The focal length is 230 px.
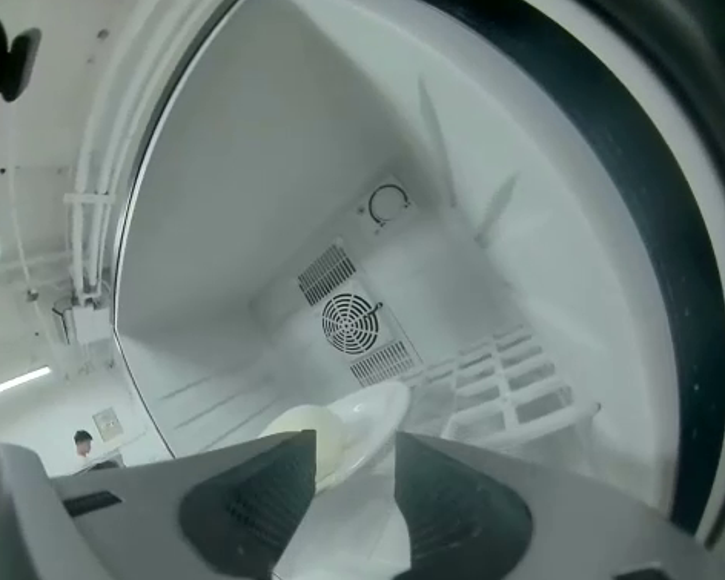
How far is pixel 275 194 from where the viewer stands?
205 millimetres

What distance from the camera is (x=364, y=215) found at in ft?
0.885

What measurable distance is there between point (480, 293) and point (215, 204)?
261 mm

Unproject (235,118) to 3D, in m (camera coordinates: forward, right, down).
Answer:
(0.120, -0.078, -0.111)

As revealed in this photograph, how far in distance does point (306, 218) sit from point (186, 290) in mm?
172

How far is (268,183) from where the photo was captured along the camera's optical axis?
0.615 ft

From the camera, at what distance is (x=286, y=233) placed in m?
0.274

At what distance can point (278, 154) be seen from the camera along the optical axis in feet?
0.545

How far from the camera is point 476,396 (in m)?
0.127

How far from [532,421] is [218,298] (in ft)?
1.200

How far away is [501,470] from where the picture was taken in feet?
0.188

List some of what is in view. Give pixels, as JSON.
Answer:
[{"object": "plate", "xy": [363, 415]}]

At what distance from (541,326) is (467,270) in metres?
0.122

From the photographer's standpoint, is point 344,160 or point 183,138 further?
point 344,160

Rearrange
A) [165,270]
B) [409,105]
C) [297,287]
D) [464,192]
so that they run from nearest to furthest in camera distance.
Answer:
[409,105] → [464,192] → [165,270] → [297,287]

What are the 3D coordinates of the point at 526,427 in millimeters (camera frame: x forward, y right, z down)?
(77, 71, 57)

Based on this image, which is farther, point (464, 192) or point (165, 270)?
point (165, 270)

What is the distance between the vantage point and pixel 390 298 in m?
0.269
